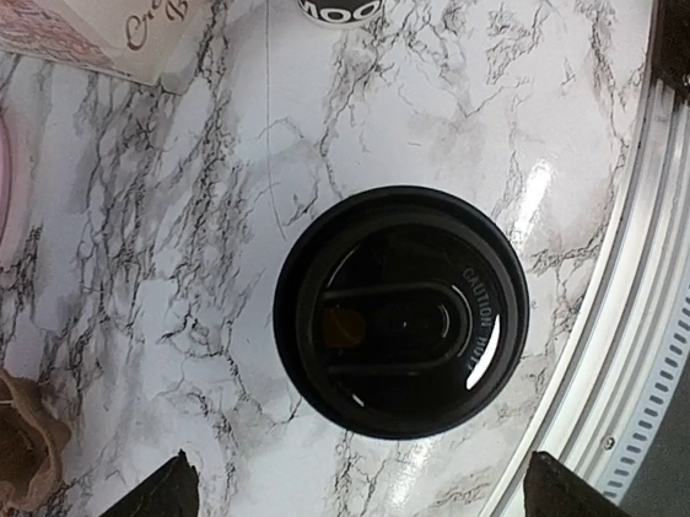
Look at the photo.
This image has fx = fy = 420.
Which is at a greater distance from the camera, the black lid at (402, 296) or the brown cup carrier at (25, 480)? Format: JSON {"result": "brown cup carrier"}
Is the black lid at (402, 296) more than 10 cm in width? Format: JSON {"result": false}
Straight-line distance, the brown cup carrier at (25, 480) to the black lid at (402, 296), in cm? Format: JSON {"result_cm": 32.7}
